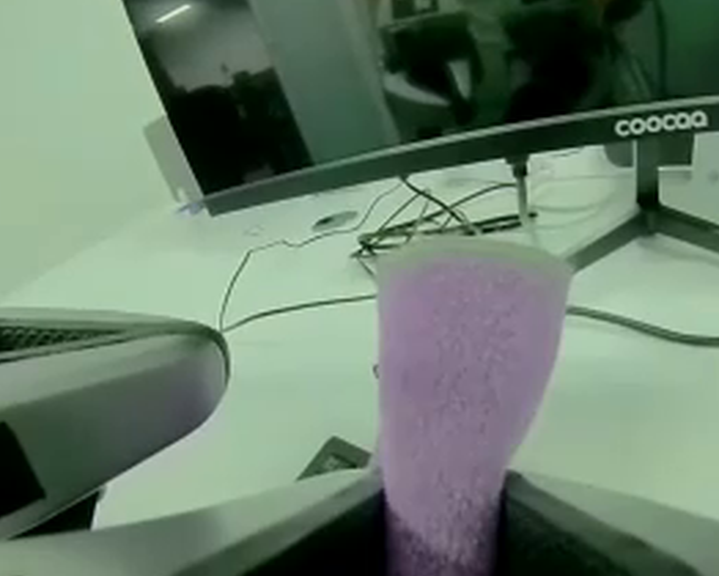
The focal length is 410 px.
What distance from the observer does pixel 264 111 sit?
0.249 meters

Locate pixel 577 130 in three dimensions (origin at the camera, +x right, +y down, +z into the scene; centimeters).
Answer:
(10.3, -7.7, 17.3)

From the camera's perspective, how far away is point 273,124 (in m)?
0.252

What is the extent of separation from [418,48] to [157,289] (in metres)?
0.517

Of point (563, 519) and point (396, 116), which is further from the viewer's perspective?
point (396, 116)

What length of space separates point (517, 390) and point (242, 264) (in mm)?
481

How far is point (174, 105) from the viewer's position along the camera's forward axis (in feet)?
0.912

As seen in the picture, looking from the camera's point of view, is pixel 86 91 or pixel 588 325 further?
pixel 86 91

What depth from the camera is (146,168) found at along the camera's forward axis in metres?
1.951

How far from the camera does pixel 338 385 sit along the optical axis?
10.02 inches

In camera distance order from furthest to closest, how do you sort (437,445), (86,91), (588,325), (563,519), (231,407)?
(86,91)
(231,407)
(588,325)
(437,445)
(563,519)

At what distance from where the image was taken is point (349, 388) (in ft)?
0.818

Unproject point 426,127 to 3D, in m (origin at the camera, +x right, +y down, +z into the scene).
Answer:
(0.034, -0.086, 0.209)

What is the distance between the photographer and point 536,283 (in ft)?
0.331

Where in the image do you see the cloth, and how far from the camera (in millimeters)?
[445,475], 92 millimeters

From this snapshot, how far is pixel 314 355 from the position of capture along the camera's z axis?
294mm

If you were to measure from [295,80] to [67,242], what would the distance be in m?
2.065

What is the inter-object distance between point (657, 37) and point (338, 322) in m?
0.273
